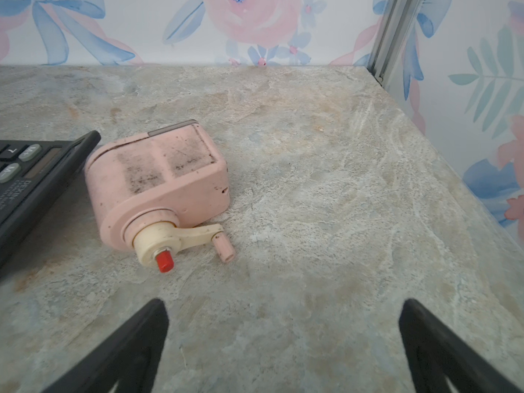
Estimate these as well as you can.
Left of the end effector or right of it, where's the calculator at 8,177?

left

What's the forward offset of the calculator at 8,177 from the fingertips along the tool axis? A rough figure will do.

~102 mm

